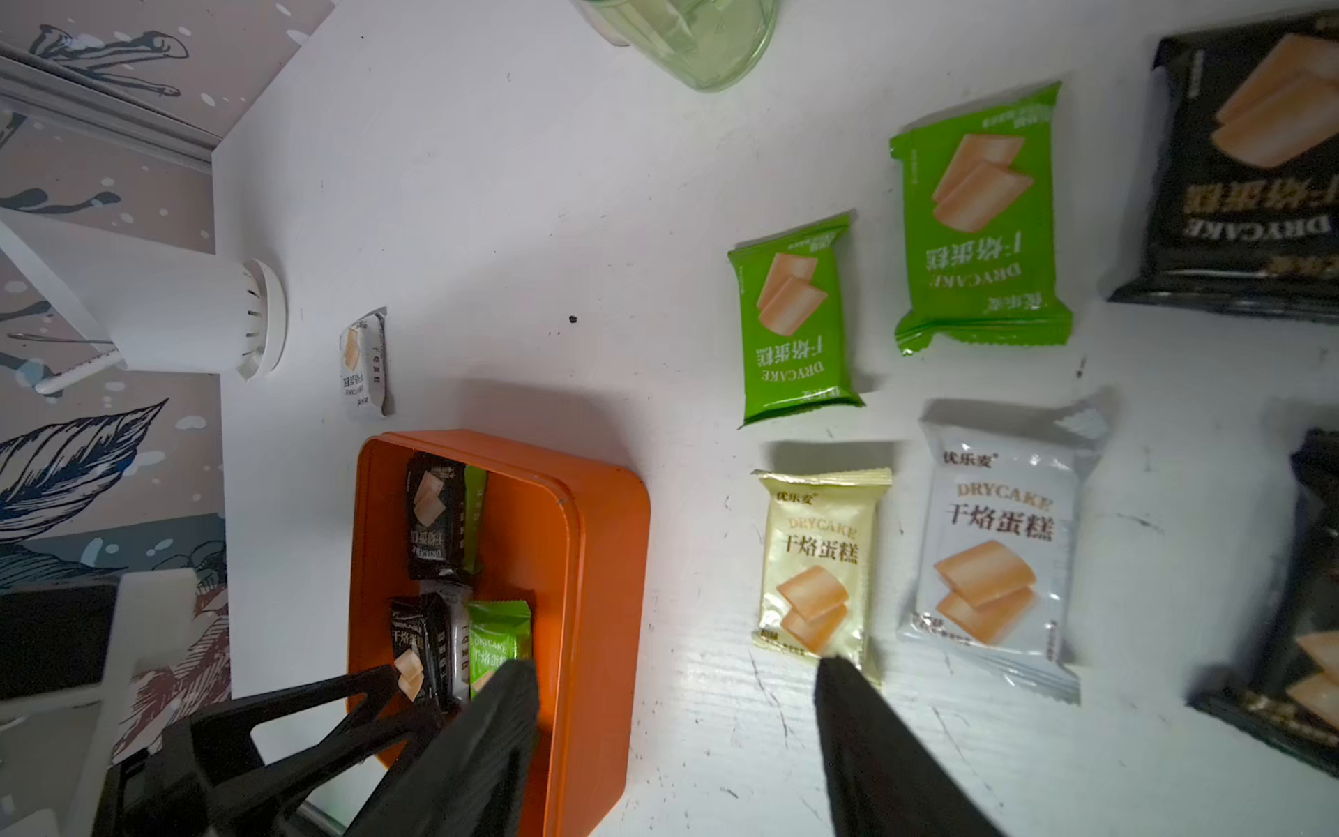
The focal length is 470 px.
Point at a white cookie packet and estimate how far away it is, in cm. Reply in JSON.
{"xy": [1015, 457], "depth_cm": 15.8}
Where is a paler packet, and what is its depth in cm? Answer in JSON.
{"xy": [820, 510], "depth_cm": 19.2}
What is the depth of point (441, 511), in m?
0.29
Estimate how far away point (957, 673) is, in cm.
17.9
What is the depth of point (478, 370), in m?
0.32
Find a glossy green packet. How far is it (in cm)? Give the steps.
Location: (978, 204)
Opposite edges: (973, 112), (984, 342)
Size in pixels = √((984 − 973)² + (342 − 112)²) = 230 px
True size ≈ 7.6 cm
Distance from the camera = focal length × true size / size in pixels = 470 × 7.6 / 230 = 15.5 cm
